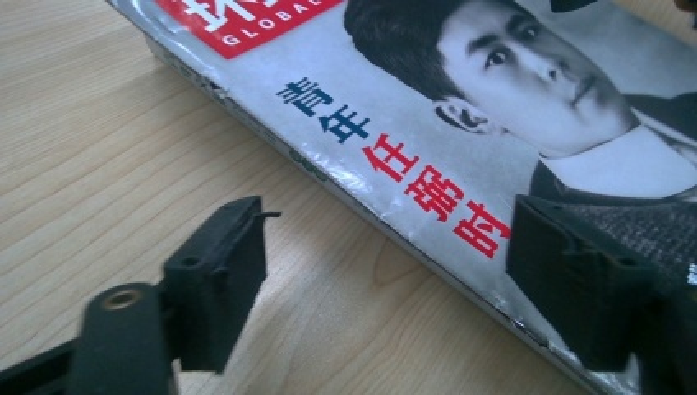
| depth at the magazine near 526,99 | 174 millimetres. |
| pixel 288,37 to the magazine near 526,99 dist | 119 millimetres. |
| pixel 203,249 or pixel 510,69 in front | Pixel 203,249. |
| pixel 342,369/pixel 625,316 closer to camera | Pixel 625,316. |
| extra depth of pixel 288,37 over pixel 339,162 | 26 millimetres. |
